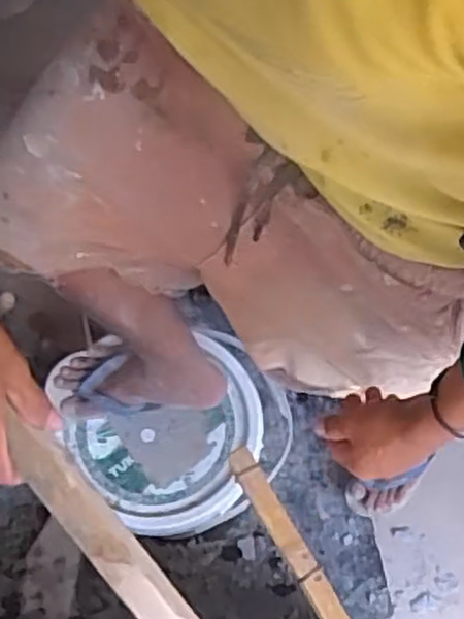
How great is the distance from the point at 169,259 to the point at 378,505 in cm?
76.3

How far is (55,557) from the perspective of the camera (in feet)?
4.277

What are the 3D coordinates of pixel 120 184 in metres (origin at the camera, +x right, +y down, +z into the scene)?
(-0.091, -0.100, 0.681)

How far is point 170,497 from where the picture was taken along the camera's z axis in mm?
1088

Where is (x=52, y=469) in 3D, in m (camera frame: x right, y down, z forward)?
(-0.127, 0.115, 0.554)

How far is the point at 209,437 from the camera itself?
113.1 centimetres

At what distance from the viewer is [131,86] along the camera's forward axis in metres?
0.628

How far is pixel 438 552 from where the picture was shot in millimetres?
1358

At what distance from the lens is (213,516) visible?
1.095 meters

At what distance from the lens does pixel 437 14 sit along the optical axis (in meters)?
0.204

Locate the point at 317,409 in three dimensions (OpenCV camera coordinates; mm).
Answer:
(159, 189, 1452)

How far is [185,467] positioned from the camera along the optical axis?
1112mm

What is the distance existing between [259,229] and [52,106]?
0.618 feet

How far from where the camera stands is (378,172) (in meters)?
0.462

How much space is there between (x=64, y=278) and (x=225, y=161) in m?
0.248
